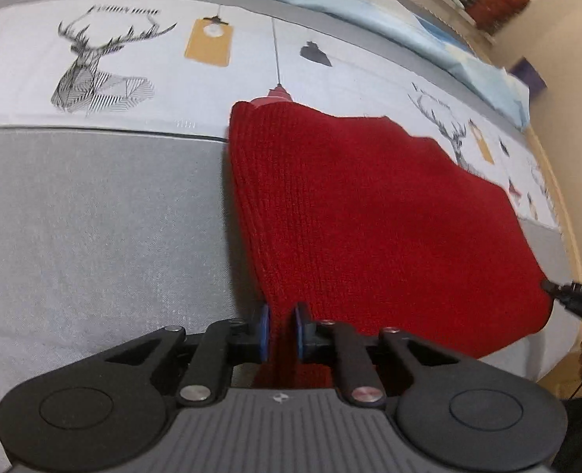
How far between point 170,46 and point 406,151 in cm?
33.1

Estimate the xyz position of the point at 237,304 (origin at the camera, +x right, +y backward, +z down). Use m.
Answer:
(-0.042, -0.224, 0.054)

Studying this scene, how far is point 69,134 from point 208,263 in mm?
191

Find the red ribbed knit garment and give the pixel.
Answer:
[369, 218]

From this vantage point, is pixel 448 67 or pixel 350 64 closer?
pixel 350 64

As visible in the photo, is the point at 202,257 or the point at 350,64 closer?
the point at 202,257

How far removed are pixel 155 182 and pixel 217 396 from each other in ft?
0.71

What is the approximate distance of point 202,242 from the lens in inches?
9.10

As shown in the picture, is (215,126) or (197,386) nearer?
(197,386)

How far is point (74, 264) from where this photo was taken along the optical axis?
181 mm

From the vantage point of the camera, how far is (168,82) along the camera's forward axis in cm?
27.4

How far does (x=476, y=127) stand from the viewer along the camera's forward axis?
0.59m

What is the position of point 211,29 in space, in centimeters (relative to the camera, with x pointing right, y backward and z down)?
(-11.4, -33.7, -30.3)

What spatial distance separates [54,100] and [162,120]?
136 millimetres

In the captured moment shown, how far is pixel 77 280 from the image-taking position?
178 mm

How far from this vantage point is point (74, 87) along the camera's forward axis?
0.737 ft

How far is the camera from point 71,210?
0.19 metres

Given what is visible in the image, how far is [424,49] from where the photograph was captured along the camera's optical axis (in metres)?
0.60
